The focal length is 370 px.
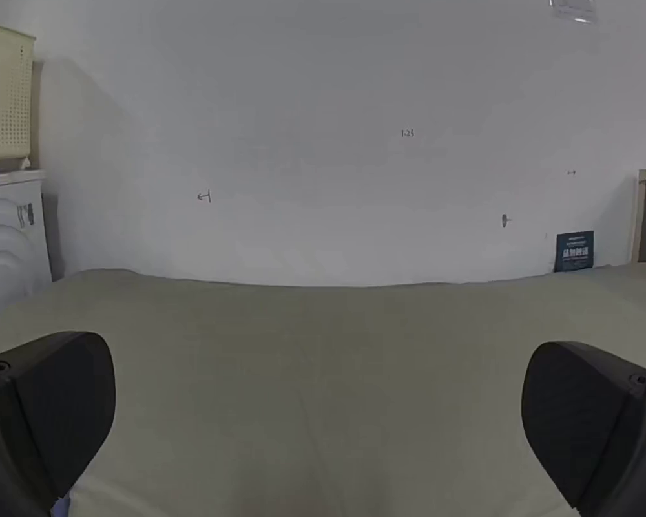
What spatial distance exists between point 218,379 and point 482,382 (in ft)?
1.528

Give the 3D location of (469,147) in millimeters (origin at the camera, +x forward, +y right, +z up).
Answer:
(1061, 469, 336)

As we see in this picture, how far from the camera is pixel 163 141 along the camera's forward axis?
1.082 meters

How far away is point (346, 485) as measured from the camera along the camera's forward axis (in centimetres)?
41.8

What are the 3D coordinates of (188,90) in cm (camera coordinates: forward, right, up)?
(103.1, -43.8, 51.8)

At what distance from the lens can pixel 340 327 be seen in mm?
863

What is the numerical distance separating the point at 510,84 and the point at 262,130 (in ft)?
2.706

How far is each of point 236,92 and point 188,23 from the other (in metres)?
0.300

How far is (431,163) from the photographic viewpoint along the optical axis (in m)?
1.079

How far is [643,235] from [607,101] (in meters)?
0.521

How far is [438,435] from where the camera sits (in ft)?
1.620

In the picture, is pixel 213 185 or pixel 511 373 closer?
pixel 511 373

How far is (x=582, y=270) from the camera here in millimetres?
1106

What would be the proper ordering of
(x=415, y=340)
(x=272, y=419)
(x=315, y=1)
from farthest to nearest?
(x=315, y=1) > (x=415, y=340) > (x=272, y=419)

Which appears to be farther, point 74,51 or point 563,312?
point 74,51

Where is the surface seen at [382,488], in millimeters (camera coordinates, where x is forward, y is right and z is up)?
(409, 71, -294)

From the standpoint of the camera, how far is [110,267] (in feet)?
3.988

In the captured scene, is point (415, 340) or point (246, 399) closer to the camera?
point (246, 399)

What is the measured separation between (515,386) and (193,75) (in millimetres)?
1188

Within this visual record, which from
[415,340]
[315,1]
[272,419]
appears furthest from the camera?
[315,1]

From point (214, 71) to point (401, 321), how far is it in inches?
36.13

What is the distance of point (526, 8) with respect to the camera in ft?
2.997

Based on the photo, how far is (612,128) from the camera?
1024 millimetres
